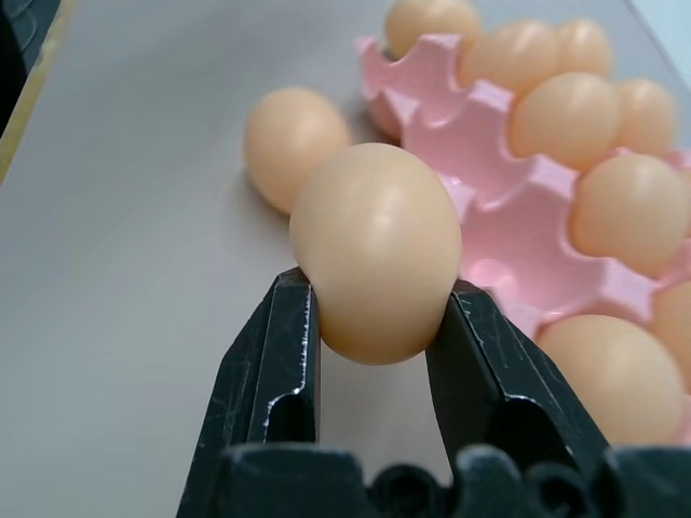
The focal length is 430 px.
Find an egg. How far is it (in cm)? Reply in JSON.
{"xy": [375, 227], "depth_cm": 7.8}
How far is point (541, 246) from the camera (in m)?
0.15
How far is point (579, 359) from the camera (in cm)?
11.0
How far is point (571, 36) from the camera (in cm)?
20.3
